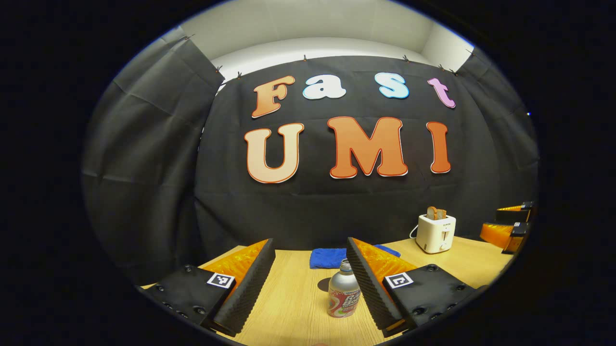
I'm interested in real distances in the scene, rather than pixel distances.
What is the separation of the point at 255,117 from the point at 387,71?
0.970m

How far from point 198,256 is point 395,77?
1757 millimetres

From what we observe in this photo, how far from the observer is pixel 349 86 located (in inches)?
29.75

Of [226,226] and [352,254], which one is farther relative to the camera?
[226,226]

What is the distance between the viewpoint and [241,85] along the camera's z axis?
94.6cm

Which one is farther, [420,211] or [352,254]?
[420,211]

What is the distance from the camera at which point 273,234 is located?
2.243 feet

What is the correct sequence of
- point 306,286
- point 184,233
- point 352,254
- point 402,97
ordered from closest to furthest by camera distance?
point 352,254, point 306,286, point 184,233, point 402,97

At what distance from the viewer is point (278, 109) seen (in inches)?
31.59

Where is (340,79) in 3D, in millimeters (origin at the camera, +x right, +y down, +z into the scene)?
(202, -689, 780)

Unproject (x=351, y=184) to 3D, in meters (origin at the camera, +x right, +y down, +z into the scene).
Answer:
(0.193, 0.047, 0.660)

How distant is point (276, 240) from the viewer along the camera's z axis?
0.680 m

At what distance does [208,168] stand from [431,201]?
3.962 ft

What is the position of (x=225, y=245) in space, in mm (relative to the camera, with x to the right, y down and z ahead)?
(-462, 451, 694)

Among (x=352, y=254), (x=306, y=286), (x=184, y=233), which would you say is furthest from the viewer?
(x=184, y=233)

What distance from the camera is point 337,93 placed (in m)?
0.755

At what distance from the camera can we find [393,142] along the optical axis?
65.3 cm

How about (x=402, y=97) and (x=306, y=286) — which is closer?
(x=306, y=286)

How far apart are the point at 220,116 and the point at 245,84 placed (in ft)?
1.253

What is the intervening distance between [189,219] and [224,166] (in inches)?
15.59

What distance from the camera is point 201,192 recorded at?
28.16 inches

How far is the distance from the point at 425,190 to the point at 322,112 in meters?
0.688

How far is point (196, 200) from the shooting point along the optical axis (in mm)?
704
